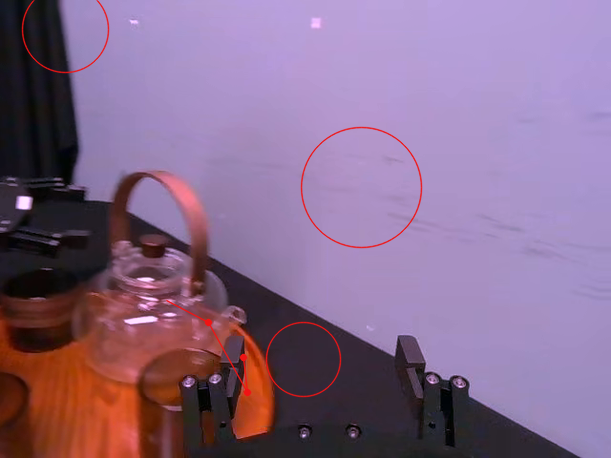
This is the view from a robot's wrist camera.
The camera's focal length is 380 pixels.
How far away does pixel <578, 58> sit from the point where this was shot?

30.1 cm

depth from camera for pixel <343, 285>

48.6 cm

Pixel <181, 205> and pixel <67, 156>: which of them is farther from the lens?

pixel <67, 156>

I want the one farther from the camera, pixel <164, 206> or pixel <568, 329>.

pixel <164, 206>

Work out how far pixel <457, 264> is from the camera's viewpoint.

39.0 cm

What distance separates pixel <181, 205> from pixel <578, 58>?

34.4 cm

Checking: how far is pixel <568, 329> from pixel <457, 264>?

11.0 cm

